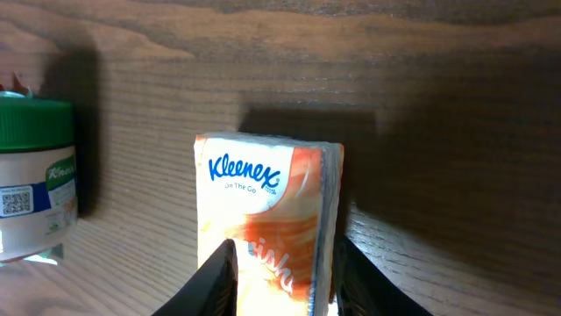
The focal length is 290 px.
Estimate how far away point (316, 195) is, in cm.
9.0
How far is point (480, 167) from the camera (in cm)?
9.3
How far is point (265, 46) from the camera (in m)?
0.121
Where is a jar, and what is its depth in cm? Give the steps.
Pixel: (38, 163)
Edge pixels: (38, 99), (38, 252)
Span in pixels = 252 - 99 = 153 px
Actual span ≈ 8.5 cm
Depth = focal length · actual span / span in pixels = 290 · 8.5 / 153 = 16.1 cm
